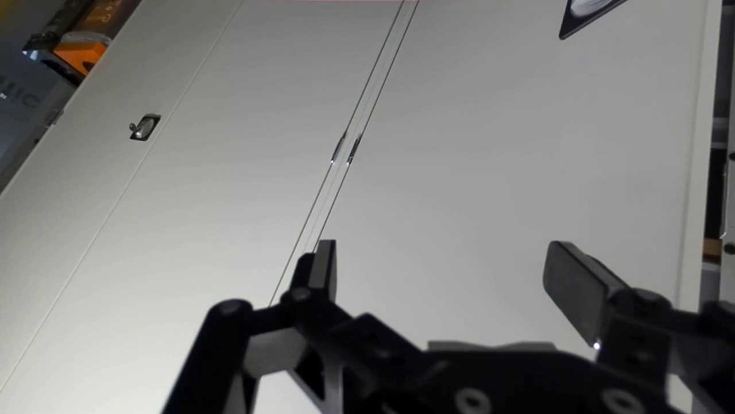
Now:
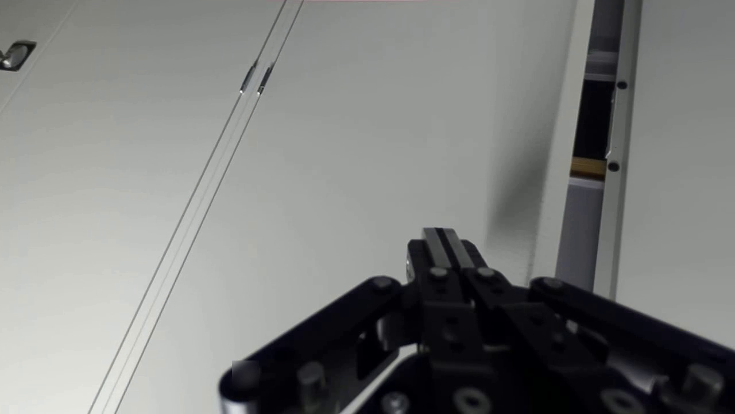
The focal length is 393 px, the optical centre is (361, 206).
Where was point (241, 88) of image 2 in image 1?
[332, 158]
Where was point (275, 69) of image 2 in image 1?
[362, 141]
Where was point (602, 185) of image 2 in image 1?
[718, 268]
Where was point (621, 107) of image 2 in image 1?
[733, 182]
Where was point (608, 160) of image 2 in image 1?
[724, 241]
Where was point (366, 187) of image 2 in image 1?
[452, 259]
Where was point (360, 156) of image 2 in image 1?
[447, 228]
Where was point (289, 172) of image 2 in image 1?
[377, 241]
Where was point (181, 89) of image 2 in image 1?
[279, 158]
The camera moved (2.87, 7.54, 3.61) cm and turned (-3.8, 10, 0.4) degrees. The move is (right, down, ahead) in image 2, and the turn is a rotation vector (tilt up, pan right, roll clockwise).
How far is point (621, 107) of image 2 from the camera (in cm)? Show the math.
In image 1: (733, 182)
Lens distortion: small
Without the rotation = (733, 182) rotated by (3.8, -10, -0.4) degrees = (622, 158)
Shift in y = 158 - 107 = 51 px
Pixels from centre = 158 - 206 = -48 px
Depth = (focal length * move down - pixels from centre * move ahead) / shift = (393 * 7.54 - (-48) * 3.61) / 51 = (2963.22 - (-173.28)) / 51 = 3136.5 / 51 = 61.5 cm
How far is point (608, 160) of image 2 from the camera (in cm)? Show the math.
In image 1: (724, 241)
Lens distortion: small
Without the rotation = (724, 241) rotated by (3.8, -10, -0.4) degrees = (613, 210)
Shift in y = 210 - 160 = 50 px
Pixels from centre = 210 - 206 = 4 px
Depth = (focal length * move down - pixels from centre * move ahead) / shift = (393 * 7.54 - 4 * 3.61) / 50 = (2963.22 - 14.44) / 50 = 2948.78 / 50 = 59.0 cm
